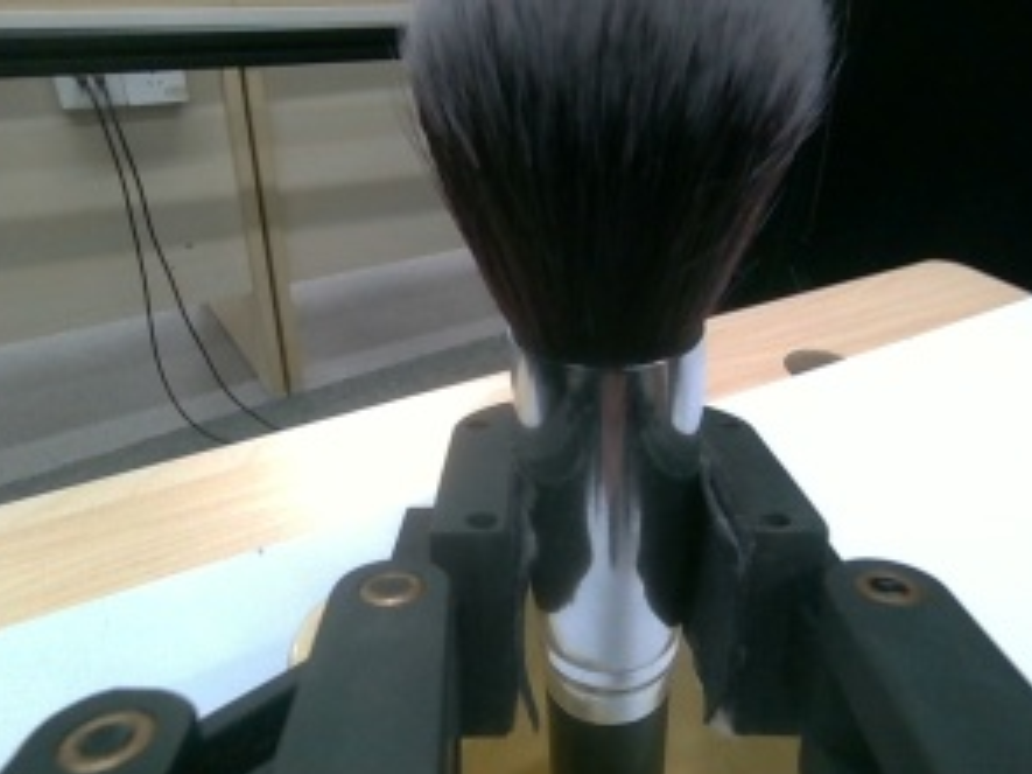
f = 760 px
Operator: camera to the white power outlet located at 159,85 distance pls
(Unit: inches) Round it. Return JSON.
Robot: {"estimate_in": 44}
